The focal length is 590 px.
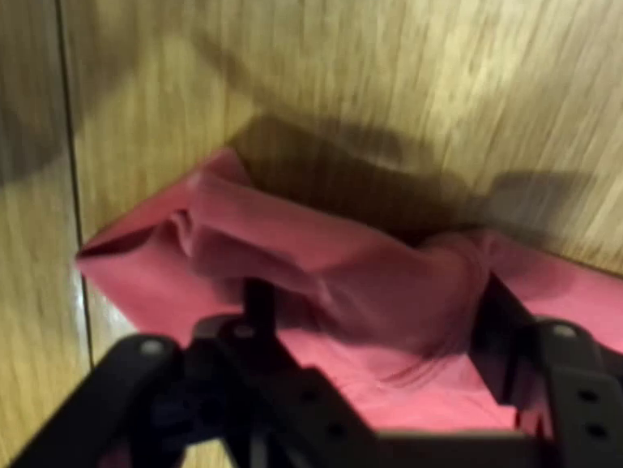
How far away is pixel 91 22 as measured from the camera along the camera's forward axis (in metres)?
0.127

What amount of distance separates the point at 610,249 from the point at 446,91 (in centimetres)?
6.9

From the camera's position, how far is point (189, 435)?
116 millimetres

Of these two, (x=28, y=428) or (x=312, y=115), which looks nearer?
(x=312, y=115)

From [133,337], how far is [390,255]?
0.061 m

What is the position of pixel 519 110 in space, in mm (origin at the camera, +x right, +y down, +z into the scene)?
(48, -29, 144)

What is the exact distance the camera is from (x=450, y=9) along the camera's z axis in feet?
0.423

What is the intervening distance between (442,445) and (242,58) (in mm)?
90

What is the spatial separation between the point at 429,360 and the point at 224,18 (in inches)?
3.80

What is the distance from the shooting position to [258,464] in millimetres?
104

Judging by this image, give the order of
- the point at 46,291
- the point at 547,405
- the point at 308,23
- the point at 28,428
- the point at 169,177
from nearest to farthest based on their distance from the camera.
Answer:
the point at 547,405 < the point at 308,23 < the point at 169,177 < the point at 46,291 < the point at 28,428

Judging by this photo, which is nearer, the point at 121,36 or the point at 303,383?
the point at 303,383

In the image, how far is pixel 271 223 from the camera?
0.447ft

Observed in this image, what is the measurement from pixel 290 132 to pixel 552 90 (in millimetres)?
61

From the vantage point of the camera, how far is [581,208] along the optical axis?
0.162 metres

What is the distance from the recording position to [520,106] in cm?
14.3

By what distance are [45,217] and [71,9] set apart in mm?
61

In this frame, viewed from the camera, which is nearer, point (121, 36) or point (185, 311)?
point (121, 36)

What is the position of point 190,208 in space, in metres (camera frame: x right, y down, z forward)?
(-0.029, -0.006, 0.139)

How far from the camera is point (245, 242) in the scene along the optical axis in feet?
0.459

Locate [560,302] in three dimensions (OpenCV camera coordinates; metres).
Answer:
(0.068, 0.019, 0.171)

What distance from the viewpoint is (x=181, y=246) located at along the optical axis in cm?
15.0

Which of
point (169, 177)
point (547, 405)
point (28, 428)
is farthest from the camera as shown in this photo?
point (28, 428)
